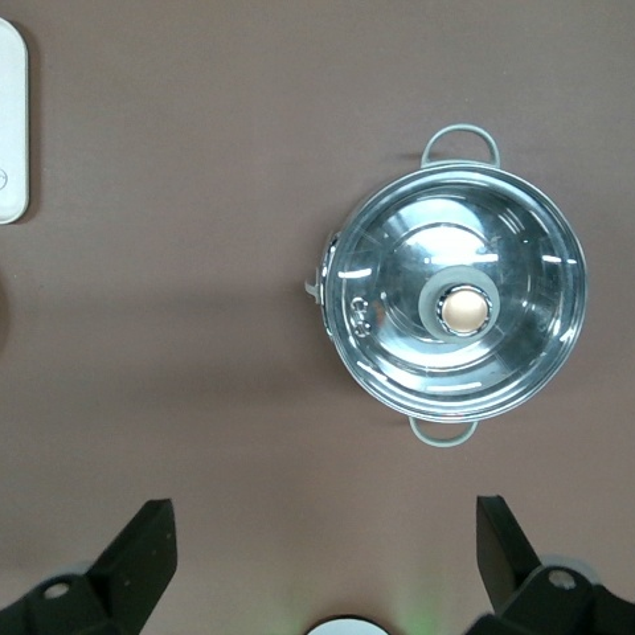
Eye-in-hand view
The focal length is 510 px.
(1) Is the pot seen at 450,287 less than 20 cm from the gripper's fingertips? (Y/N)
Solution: N
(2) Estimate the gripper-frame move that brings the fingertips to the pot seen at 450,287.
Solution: right: 8.9 cm, then up: 5.5 cm, then forward: 27.5 cm
